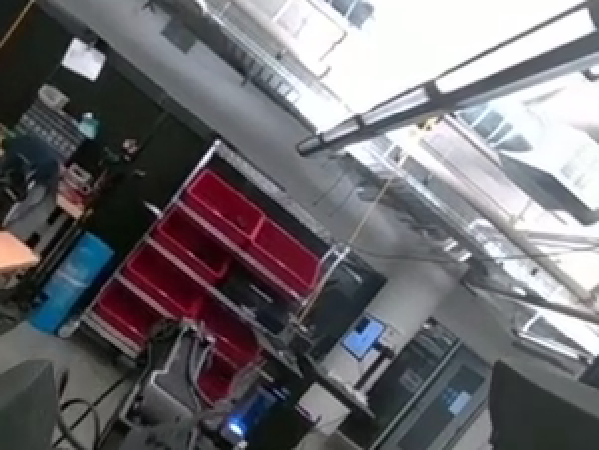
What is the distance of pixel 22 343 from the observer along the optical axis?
384.9cm

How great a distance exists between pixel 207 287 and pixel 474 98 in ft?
8.188

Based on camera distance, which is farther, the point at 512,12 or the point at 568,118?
the point at 568,118

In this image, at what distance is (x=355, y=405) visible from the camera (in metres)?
4.233

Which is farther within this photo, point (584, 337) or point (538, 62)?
point (584, 337)

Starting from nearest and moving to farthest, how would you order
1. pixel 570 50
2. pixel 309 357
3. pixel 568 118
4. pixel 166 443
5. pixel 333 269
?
pixel 166 443 < pixel 570 50 < pixel 568 118 < pixel 309 357 < pixel 333 269

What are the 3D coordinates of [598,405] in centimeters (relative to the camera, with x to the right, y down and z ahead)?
(3.9, 2.4, 8.9)

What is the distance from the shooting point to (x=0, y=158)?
8.770 feet

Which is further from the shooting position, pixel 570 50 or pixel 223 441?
pixel 223 441

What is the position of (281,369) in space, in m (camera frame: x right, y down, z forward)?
(-0.131, 0.989, 4.361)

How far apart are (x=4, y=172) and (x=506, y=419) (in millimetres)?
2796

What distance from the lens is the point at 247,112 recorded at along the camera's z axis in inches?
208.10

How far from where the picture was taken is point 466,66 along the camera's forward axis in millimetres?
2771

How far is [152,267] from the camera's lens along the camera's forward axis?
4.719m

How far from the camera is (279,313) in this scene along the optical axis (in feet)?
16.040

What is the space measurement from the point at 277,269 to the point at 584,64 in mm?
3076

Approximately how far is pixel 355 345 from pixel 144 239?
1.695m

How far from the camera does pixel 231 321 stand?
4.744 meters

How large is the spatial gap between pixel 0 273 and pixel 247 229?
118.12 inches

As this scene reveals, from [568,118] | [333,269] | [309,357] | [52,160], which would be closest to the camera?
[52,160]

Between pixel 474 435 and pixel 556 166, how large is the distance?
7.759ft

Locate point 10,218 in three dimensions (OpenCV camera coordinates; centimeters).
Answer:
(-123.9, -3.3, 264.8)

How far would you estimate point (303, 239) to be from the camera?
203.63 inches
